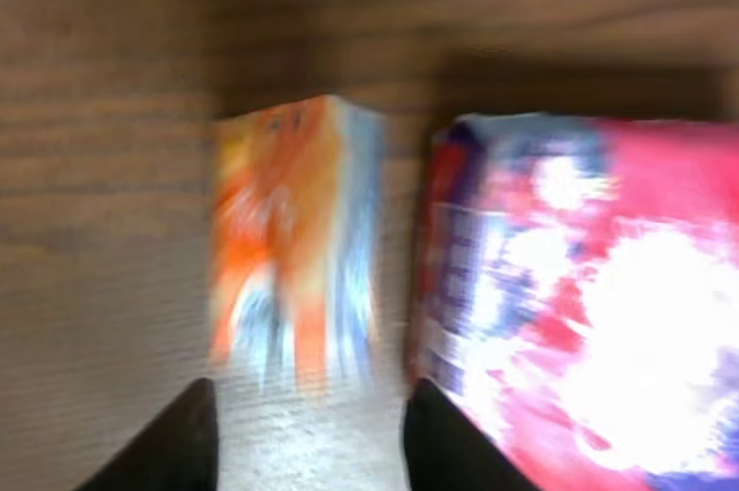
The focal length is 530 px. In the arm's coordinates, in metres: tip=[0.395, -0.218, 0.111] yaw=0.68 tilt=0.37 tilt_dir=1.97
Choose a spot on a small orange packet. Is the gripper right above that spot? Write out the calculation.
Small orange packet: pixel (303, 184)
Where the gripper would land: (280, 299)
Offset right in the image ≈ 0.008 m
Offset up in the image ≈ 0.037 m
Image right, in the arm's axes = (cos(yaw), sin(yaw)) = (cos(0.68), sin(0.68)) = (0.778, 0.629)
Image up, in the arm's axes = (-sin(yaw), cos(yaw)) = (-0.629, 0.778)
Move = offset right · image right + offset up · image up = 0.008 · (0.778, 0.629) + 0.037 · (-0.629, 0.778) = (-0.017, 0.034) m
New position = tip + move = (0.395, -0.218) + (-0.017, 0.034) = (0.378, -0.184) m
Length of the move = √((-0.017)² + 0.034²) = 0.038 m
Lined up (within 0.02 m)? 0.038 ≥ 0.02, so no
